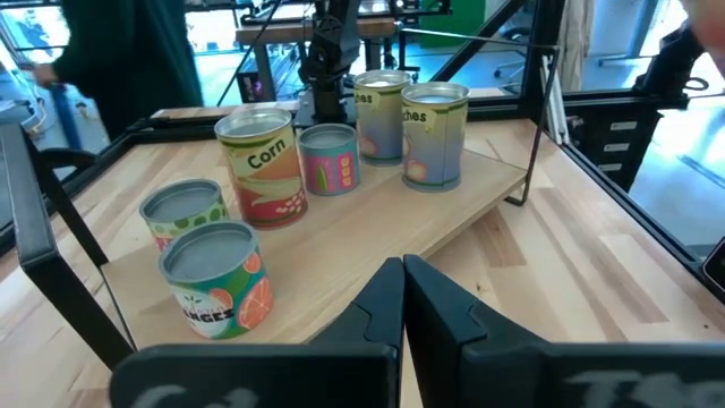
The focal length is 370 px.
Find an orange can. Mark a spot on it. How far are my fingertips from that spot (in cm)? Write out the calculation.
Where the fingertips would meet: at (400, 271), depth ≈ 11.0 cm
Orange can: at (255, 134), depth ≈ 30.4 cm
Forward = object depth - fingertip depth = 30.4 - 11.0 = 19.4 cm
Right of the fingertips ≈ -10.2 cm
Down from the fingertips ≈ -8.0 cm
Distance = sqrt(forward^2 + right^2 + down^2) = sqrt(19.4^2 + (-10.2)^2 + (-8.0)^2) = 23.3 cm
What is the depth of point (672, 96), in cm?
62.4
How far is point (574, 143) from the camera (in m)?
0.656
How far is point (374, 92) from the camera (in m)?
0.396
